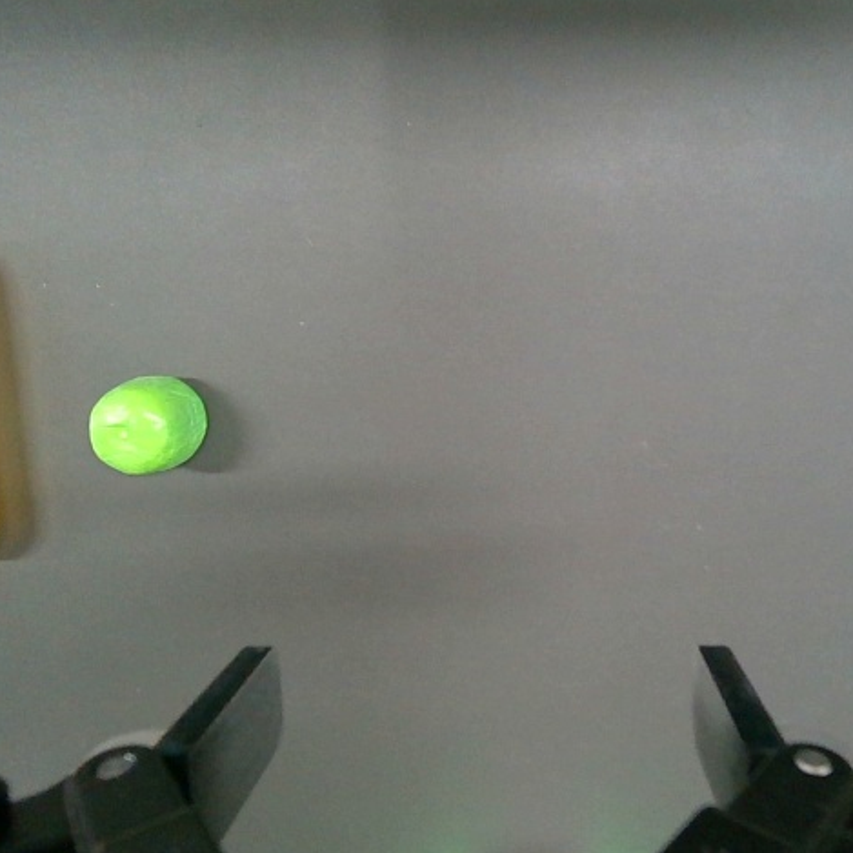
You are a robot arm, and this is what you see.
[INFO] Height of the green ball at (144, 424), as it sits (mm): 70
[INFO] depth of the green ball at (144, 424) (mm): 512
